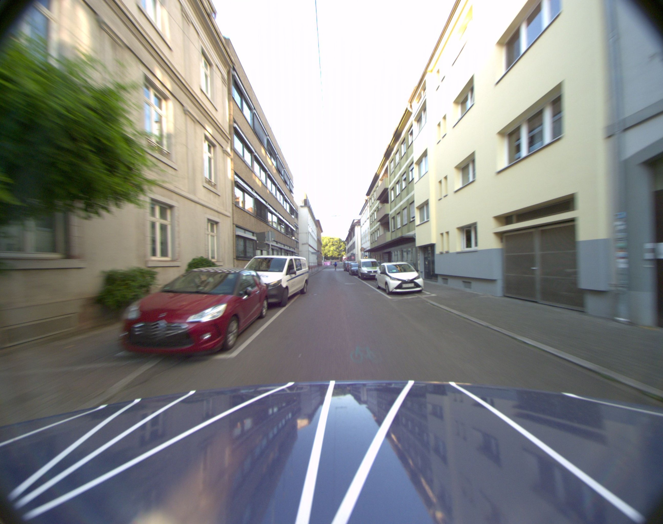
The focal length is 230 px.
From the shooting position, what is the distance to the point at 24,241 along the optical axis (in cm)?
430

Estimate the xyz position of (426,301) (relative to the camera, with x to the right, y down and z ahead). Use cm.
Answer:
(372, 145, 923)

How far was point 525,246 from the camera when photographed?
741 centimetres

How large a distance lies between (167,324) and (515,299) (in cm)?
985

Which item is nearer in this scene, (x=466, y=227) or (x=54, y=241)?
(x=54, y=241)

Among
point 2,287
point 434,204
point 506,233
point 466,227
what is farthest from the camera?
point 434,204

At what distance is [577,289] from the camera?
5.90 metres

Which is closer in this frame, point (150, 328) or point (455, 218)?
point (150, 328)

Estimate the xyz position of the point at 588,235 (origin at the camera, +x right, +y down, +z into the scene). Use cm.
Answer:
(579, -65, 527)

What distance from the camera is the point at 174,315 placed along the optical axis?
3775 millimetres

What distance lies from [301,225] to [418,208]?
124ft

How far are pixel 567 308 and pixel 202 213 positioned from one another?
12.8 m

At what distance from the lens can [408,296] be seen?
10.5 metres

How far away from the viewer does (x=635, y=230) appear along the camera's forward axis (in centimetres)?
459

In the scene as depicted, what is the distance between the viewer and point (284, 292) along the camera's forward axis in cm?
843

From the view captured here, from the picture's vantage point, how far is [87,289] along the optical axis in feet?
17.1

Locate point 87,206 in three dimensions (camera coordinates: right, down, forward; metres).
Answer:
(-3.66, -0.86, 3.47)

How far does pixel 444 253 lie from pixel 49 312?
13870 millimetres

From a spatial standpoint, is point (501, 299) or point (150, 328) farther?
point (501, 299)

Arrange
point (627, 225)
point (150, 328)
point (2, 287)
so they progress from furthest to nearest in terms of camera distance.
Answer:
point (627, 225) → point (2, 287) → point (150, 328)

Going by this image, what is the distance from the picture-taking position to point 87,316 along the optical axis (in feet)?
17.0

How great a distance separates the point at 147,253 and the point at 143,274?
77cm

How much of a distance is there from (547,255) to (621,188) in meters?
2.37
